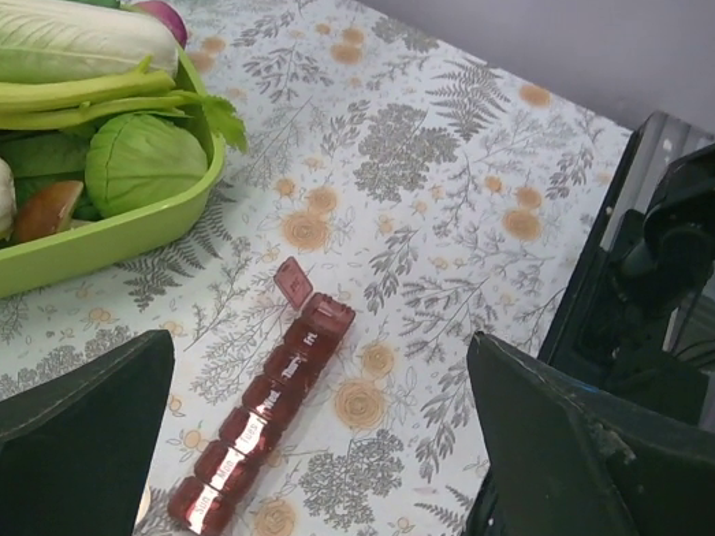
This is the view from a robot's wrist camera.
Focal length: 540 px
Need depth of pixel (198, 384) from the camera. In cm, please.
40.2
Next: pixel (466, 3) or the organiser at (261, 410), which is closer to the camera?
organiser at (261, 410)
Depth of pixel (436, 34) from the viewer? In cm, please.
74.9
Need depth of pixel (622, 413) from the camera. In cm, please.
9.0
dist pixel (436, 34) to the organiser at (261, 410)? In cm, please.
59.0
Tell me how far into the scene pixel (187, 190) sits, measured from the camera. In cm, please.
40.3
